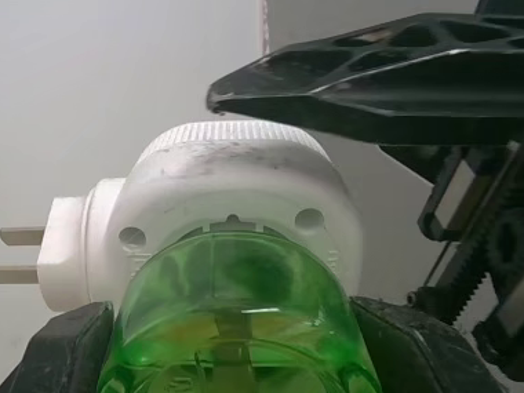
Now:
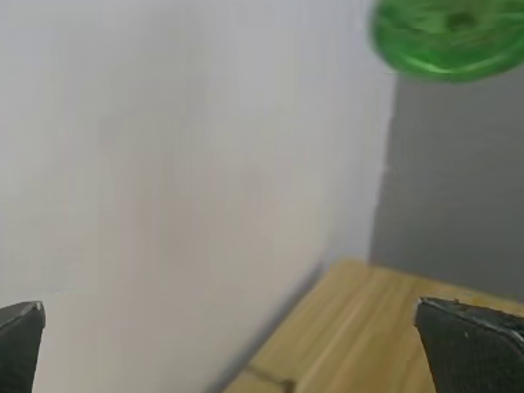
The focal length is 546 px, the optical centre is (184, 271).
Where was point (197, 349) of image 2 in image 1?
out of view
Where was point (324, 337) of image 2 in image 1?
out of view
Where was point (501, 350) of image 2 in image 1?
on the gripper
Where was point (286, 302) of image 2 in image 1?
out of view
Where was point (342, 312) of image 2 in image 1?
out of view
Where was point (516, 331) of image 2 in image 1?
on the gripper
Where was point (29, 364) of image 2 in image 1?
on the gripper
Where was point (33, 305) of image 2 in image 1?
on the gripper
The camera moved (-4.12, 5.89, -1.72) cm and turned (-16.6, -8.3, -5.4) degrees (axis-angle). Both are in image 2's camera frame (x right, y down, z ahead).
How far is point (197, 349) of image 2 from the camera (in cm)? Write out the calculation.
Same point in image 1: out of view, so can't triangulate
Depth: about 37.9 cm
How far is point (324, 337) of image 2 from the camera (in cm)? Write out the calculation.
Same point in image 1: out of view, so can't triangulate
Depth: about 49.1 cm
